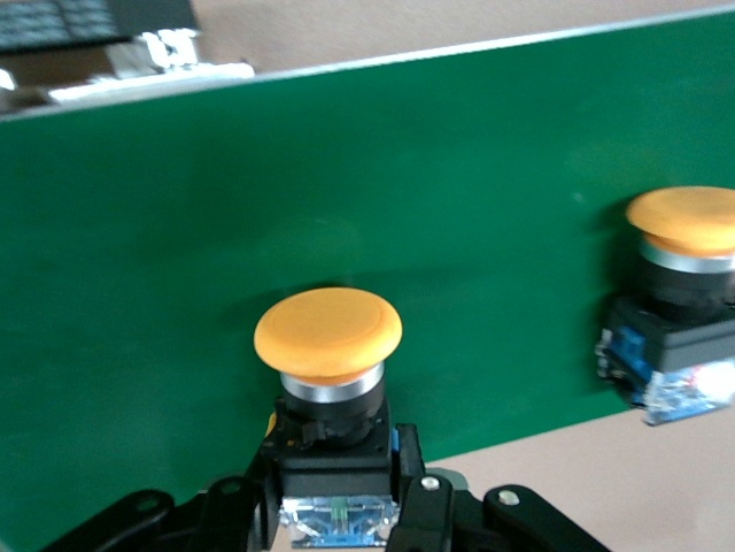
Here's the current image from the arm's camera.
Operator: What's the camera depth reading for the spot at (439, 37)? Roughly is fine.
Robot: 0.18 meters.
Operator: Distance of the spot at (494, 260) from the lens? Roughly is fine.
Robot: 0.14 meters.
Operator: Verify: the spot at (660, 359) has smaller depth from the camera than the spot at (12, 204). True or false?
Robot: False.
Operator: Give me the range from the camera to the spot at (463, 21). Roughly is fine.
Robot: 0.18 meters.
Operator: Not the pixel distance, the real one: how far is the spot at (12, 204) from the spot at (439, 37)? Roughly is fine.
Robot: 0.16 meters.
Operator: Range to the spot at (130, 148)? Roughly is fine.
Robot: 0.11 meters.
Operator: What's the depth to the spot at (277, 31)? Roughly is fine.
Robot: 0.17 meters.
